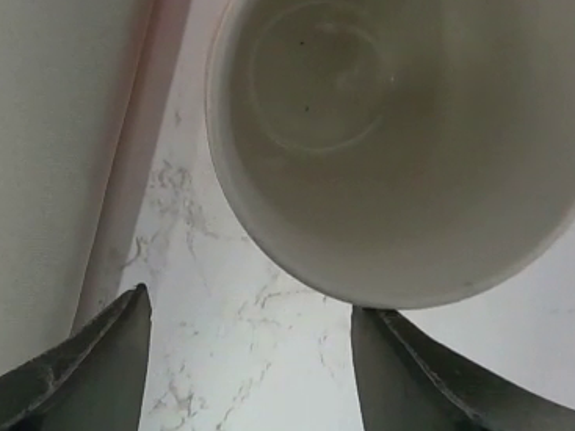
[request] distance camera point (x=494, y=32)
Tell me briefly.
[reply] In this image, the depth of point (x=494, y=32) is roughly 0.147 metres.
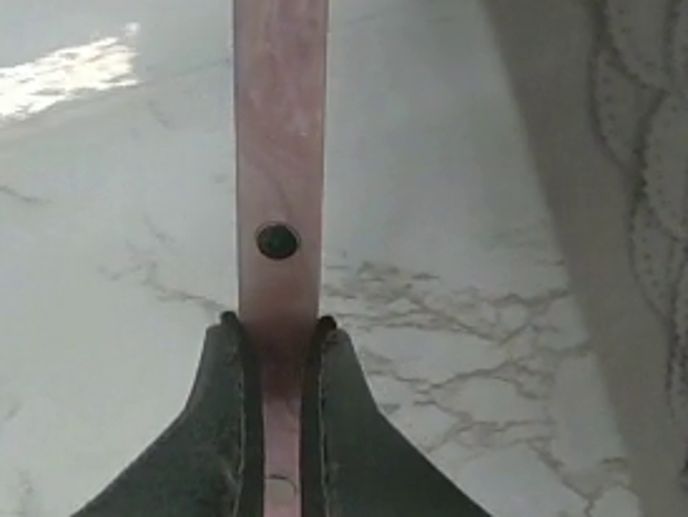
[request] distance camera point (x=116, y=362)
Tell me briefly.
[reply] In this image, the depth of point (x=116, y=362) is roughly 0.224 metres.
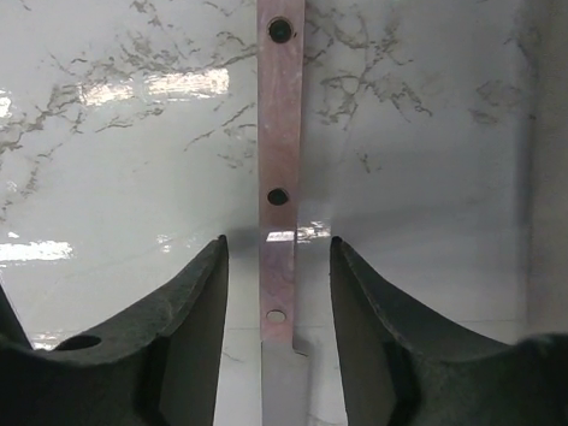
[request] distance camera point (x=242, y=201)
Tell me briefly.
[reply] In this image, the depth of point (x=242, y=201) is roughly 0.146 metres.
